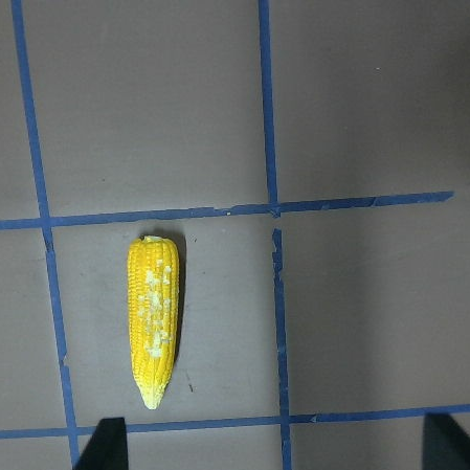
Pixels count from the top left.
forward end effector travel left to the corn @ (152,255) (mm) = 311
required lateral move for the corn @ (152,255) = left
